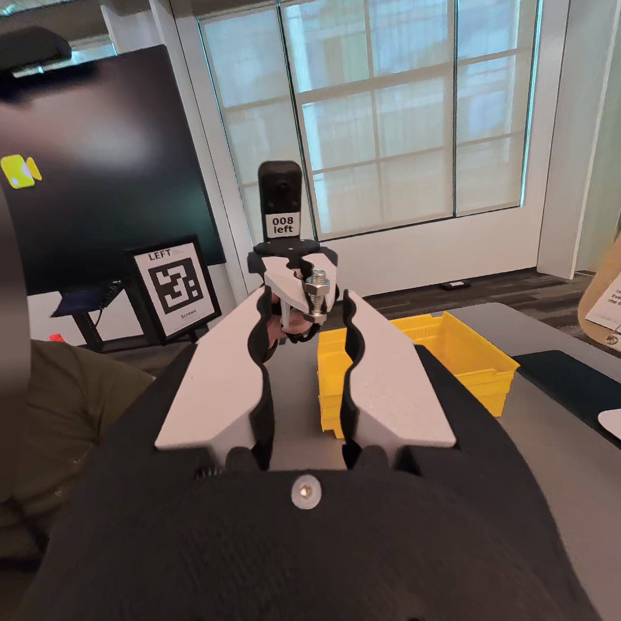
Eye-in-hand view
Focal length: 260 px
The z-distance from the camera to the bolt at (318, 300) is 0.2 m.
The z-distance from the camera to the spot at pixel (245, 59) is 2.4 m.
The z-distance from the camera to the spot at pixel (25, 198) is 1.3 m.
